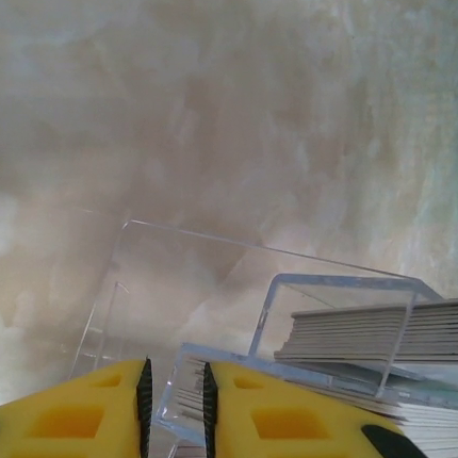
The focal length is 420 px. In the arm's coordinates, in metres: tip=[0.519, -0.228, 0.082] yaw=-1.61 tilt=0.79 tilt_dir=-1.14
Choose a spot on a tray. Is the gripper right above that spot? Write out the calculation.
Tray: at (161, 257)
Where the gripper would land: (55, 315)
Error right in the picture ≈ 0.043 m
Error up in the picture ≈ 0.014 m
Picture right, in the arm's axes = (cos(yaw), sin(yaw)) = (cos(-1.61), sin(-1.61)) = (-0.039, -0.999)
Picture up, in the arm's axes = (-sin(yaw), cos(yaw)) = (0.999, -0.039)
Move = error right · picture right + error up · picture up = 0.043 · (-0.039, -0.999) + 0.014 · (0.999, -0.039) = (0.012, -0.044) m
New position = tip + move = (0.519, -0.228) + (0.012, -0.044) = (0.531, -0.272) m
Distance to move = √(0.012² + (-0.044)²) = 0.046 m
Lined up (within 0.02 m)? 0.046 ≥ 0.02, so no
